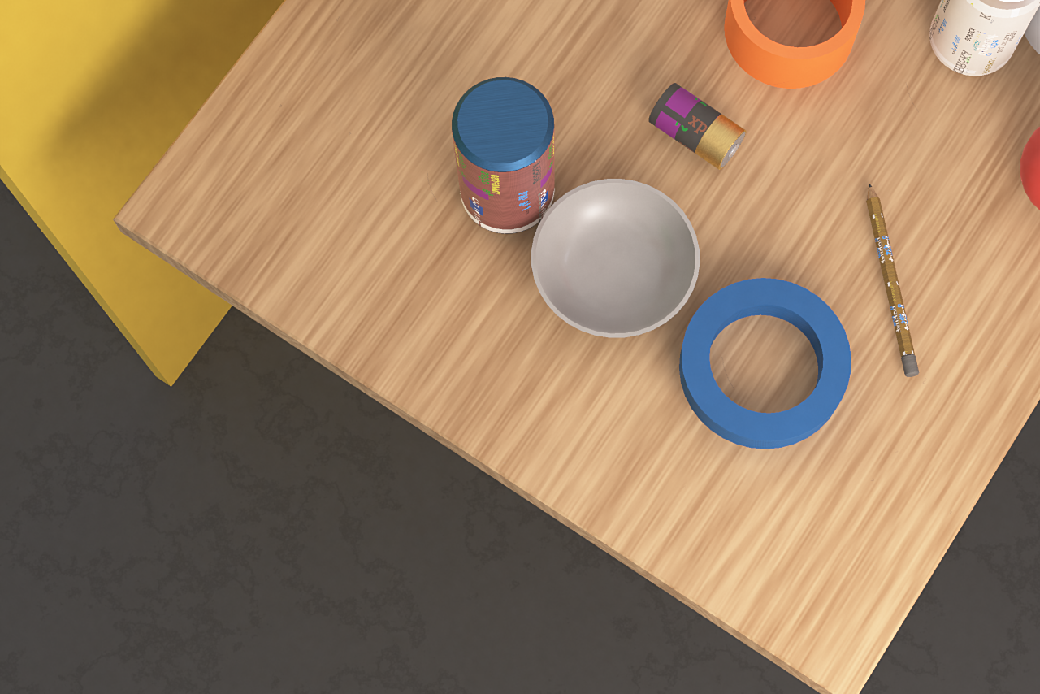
how far apart the can seen at [504, 153] and pixel [106, 10] -> About 0.35 metres
How far back is pixel [123, 284] relative to the pencil seen at [891, 284], as seen by the camera? -> About 0.38 metres
Give me the depth of the can seen at [504, 153]. -> About 1.14 metres
Let me know whether pixel [920, 379] is farther from the camera than 0.69 metres. -> Yes
